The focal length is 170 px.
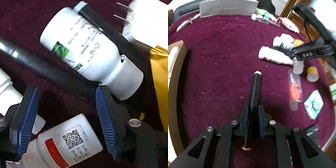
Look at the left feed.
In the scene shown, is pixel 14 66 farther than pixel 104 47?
Yes

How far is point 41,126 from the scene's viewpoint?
127mm

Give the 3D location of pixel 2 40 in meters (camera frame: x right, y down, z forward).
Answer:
(-0.058, -0.029, 0.110)

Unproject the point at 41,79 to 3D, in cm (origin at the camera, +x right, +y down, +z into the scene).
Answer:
(-3.4, -0.3, 13.7)

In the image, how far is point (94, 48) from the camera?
10.7cm

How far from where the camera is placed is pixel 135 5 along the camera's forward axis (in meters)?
0.129

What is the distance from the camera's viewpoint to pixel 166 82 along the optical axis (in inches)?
4.75

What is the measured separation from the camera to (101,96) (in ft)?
0.348

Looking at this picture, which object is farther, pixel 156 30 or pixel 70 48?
pixel 156 30

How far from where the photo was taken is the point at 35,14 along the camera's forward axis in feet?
0.437

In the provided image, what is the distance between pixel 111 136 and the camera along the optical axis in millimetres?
85

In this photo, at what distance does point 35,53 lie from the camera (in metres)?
0.135

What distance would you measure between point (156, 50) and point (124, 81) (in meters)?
0.035

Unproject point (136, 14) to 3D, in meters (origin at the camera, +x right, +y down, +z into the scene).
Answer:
(0.043, -0.053, 0.124)

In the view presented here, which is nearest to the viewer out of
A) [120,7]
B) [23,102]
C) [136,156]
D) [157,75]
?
[136,156]

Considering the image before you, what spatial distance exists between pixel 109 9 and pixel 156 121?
11.3cm

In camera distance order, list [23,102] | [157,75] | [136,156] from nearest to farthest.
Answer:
1. [136,156]
2. [23,102]
3. [157,75]

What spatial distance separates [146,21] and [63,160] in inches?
4.76

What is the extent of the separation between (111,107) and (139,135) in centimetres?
2.6

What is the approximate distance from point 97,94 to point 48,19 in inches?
2.97

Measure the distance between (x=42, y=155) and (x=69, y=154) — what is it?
1.9 centimetres

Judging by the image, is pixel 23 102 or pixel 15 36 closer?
pixel 23 102

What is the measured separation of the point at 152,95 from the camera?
5.89 inches
